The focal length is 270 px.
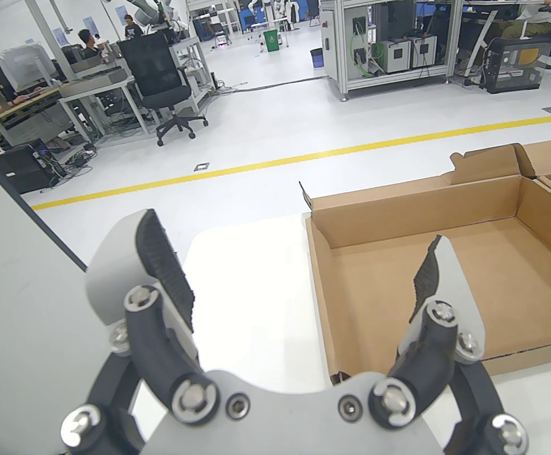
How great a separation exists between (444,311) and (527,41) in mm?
3595

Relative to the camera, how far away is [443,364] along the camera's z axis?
0.221ft

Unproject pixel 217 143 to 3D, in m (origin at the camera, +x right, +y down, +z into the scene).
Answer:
(-0.604, -0.863, 2.767)

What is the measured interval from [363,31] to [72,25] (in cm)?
423.9

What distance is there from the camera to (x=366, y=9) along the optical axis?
2556 mm

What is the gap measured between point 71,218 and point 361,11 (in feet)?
11.009

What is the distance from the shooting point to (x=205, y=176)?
2283 millimetres

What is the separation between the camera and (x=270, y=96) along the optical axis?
3642mm

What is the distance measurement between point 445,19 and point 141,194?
367.6cm

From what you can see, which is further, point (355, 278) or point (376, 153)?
point (376, 153)

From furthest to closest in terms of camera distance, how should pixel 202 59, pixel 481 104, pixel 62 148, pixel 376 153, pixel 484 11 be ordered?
pixel 202 59 > pixel 62 148 > pixel 484 11 > pixel 481 104 > pixel 376 153

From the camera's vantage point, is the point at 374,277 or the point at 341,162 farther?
the point at 341,162

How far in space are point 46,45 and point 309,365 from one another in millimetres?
5494

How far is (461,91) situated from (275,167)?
2179 millimetres

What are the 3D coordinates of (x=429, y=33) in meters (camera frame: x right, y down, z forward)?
(1.810, -2.302, 2.861)

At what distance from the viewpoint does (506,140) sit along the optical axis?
5.783 feet

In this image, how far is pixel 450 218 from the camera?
0.374 m

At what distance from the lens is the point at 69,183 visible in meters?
2.796

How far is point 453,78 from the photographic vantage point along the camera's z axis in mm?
2886

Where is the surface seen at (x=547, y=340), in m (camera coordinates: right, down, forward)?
(0.278, 0.117, 0.237)

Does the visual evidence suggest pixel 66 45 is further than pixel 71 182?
Yes

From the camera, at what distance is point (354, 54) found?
275.5cm

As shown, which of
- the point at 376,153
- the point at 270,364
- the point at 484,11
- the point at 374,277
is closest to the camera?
the point at 270,364
